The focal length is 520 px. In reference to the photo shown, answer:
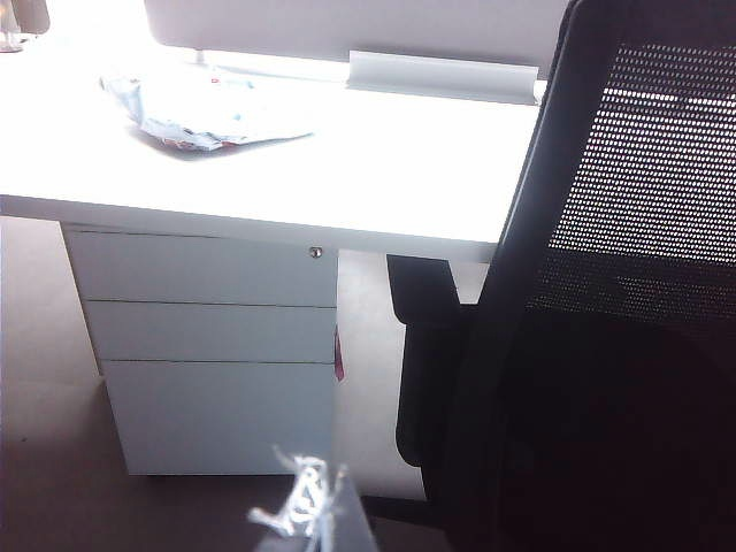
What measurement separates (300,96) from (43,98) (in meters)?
0.393

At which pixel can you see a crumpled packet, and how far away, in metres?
(201,109), 0.664 metres

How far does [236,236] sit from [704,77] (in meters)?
0.398

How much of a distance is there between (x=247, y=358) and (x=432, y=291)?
41.1cm

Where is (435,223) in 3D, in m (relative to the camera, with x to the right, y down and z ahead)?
(0.058, -0.055, 0.530)

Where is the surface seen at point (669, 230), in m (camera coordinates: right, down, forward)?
(0.235, -0.038, 0.422)

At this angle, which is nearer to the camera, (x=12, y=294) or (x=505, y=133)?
(x=505, y=133)

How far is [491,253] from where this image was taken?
1.639 feet

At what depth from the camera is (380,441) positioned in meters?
1.146

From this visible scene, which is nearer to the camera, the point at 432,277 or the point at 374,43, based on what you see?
the point at 432,277

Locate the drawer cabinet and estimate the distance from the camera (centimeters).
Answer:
[206, 345], 87.6 centimeters

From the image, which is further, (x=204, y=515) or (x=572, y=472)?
(x=204, y=515)

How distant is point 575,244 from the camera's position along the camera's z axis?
0.433 m

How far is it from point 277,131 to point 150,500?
0.769 m

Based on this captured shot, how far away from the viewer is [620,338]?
488 mm

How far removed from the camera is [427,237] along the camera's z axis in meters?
0.499

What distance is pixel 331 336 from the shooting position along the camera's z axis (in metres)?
0.874

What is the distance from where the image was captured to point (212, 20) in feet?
3.384

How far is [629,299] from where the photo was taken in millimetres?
464
